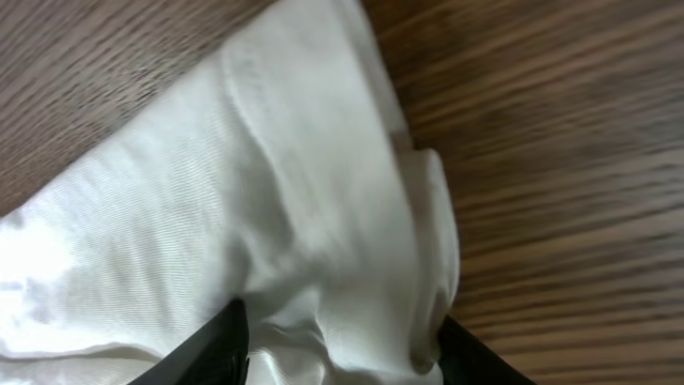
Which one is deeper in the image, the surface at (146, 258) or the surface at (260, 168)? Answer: surface at (146, 258)
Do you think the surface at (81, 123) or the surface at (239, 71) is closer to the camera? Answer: surface at (239, 71)
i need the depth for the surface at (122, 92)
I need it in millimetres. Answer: 94
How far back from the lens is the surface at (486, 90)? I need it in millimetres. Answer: 69
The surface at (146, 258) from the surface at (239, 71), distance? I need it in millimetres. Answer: 72
